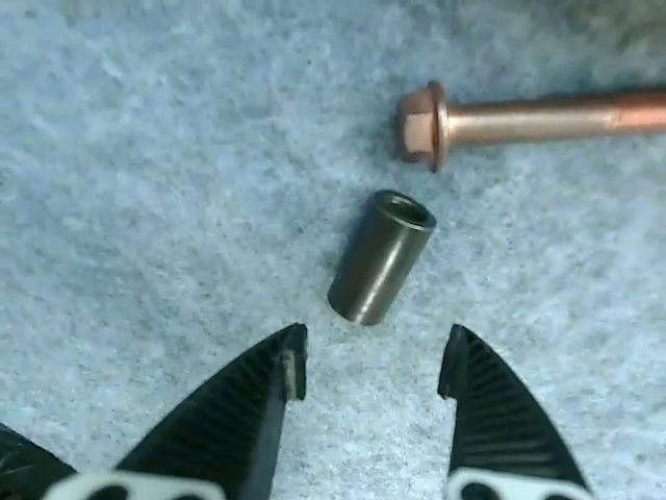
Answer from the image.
(1) How far is the loose sleeve at <382, 257> from where the picture was taken, in mm? No need to be exact.
Solution: 126 millimeters
(2) How much greater is the camera distance to point <367, 188> than to the bolt at <520, 119>, in mm? No need to be exact.
Solution: 21 millimeters
(3) Let me know how far beyond point <402, 291> point <355, 446> sits along the viewing direction. (in mm) No need to be exact.
Solution: 36 millimeters
(4) Depth to point <73, 279>, please. (in mm) No need to be exact.
Solution: 146 millimeters
(5) Which one's nearer, point <505, 447> or point <251, 327>?
Solution: point <505, 447>
(6) What is the Euclidean distance between the bolt at <520, 119> and the loose sleeve at <382, 257>, in mm? No need to be exact.
Solution: 48 millimeters
(7) Point <73, 279> and point <505, 447>: distance, in mm? No need to be exact.
Solution: 132 millimeters
